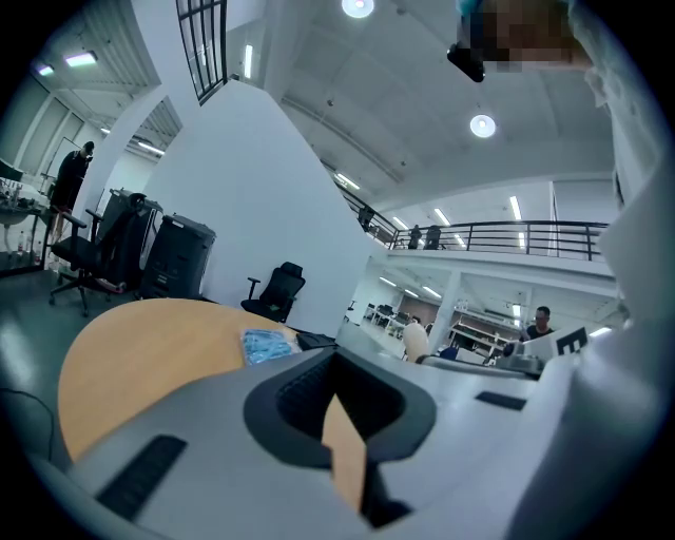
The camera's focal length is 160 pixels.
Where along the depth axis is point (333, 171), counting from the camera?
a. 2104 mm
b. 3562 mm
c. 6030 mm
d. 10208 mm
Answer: c
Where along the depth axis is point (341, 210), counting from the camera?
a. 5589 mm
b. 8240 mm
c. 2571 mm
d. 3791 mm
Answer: c
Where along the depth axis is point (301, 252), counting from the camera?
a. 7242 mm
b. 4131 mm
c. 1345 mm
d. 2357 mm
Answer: d
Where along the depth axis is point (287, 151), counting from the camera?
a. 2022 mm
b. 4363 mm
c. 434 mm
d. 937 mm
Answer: a
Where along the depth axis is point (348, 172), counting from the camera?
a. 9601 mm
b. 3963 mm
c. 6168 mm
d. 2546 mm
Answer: c
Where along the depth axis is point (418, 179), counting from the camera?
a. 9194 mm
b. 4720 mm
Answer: b
